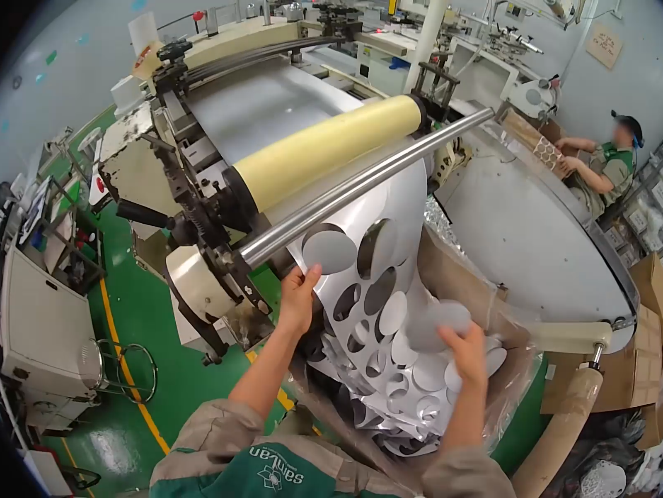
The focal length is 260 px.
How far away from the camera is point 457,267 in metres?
0.688

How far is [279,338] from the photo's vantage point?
1.153 feet

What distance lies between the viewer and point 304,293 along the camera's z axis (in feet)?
1.253

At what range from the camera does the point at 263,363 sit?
342 millimetres

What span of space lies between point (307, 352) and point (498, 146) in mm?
953

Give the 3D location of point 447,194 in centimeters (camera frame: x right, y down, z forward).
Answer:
(36.3, -17.3, 73.7)

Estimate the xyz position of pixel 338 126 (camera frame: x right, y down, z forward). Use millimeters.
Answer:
(8, -190, 367)

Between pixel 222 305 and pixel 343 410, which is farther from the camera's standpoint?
pixel 343 410

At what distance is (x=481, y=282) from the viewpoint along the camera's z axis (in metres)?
0.614

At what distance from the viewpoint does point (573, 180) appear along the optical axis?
3.735 ft

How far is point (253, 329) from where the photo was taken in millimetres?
572

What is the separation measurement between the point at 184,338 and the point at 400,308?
907 mm

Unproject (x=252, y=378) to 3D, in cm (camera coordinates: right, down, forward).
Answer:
(-12.0, 19.0, 33.2)

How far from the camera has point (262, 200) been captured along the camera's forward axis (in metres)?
0.342

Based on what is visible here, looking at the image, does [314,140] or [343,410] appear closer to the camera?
[314,140]

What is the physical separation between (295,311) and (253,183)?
0.190 meters

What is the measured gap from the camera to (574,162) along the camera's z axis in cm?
97.8

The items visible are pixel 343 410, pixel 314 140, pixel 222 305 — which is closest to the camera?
pixel 314 140

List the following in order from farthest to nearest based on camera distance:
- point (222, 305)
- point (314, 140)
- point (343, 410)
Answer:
point (343, 410) > point (222, 305) > point (314, 140)

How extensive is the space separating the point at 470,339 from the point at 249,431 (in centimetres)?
35.2

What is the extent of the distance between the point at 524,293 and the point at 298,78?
3.190ft

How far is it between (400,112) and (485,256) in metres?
0.563
